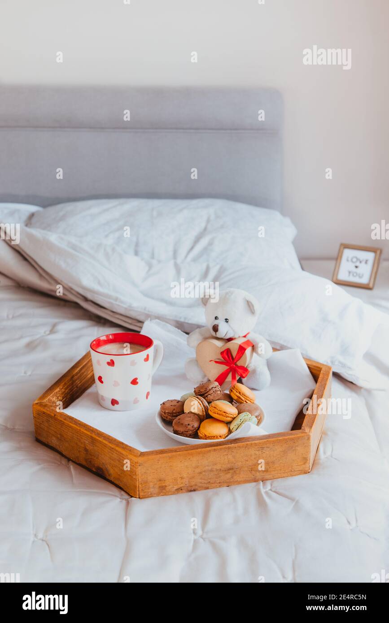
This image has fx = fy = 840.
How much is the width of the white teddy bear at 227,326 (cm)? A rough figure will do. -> 10 centimetres
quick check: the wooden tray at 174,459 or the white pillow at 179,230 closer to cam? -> the wooden tray
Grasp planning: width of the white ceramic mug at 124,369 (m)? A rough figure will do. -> 0.09 metres
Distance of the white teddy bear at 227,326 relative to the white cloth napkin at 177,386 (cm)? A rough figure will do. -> 12 centimetres
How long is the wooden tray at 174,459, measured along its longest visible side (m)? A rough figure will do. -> 0.36 metres
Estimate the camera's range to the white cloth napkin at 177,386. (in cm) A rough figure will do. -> 124 centimetres
